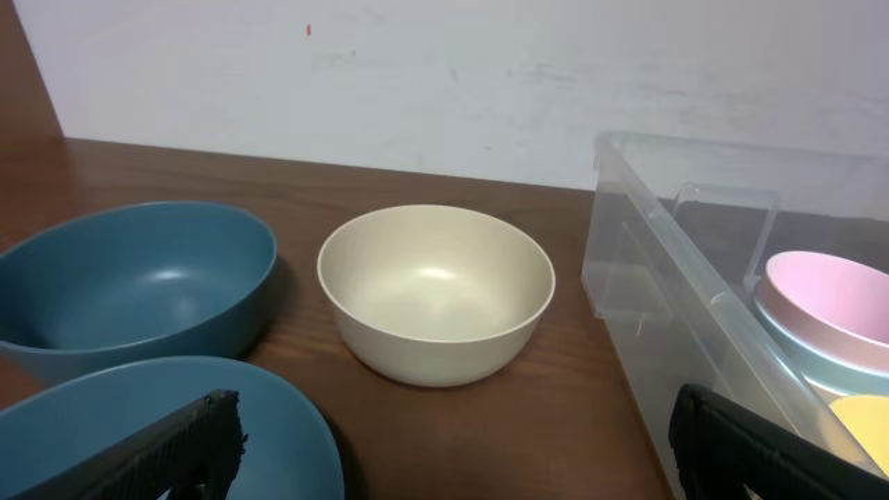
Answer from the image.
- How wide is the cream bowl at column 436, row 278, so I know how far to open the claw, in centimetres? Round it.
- Approximately 16 centimetres.
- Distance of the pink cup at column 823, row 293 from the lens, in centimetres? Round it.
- Depth: 24 centimetres.
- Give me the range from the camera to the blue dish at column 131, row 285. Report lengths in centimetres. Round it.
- Its depth is about 36 centimetres.
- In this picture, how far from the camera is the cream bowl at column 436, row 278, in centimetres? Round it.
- About 40 centimetres.
